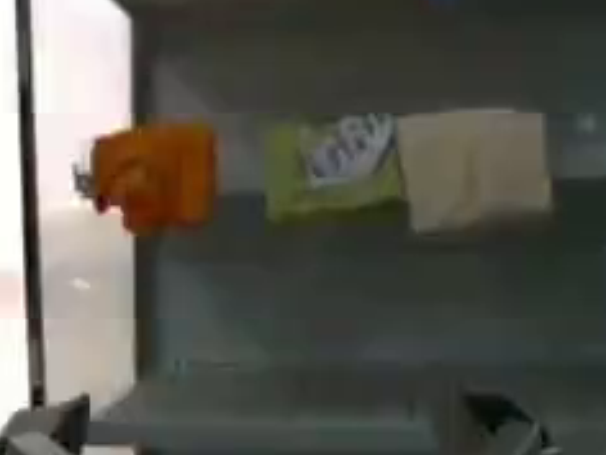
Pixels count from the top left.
depth of the surface at x=391, y=278
1.53 m
Depth reading at the surface at x=319, y=29?
1.57 m
Depth to the surface at x=394, y=273, please.
1.53 m
Give the 3D distance separating the surface at x=448, y=204 and the surface at x=394, y=273.
0.40 m
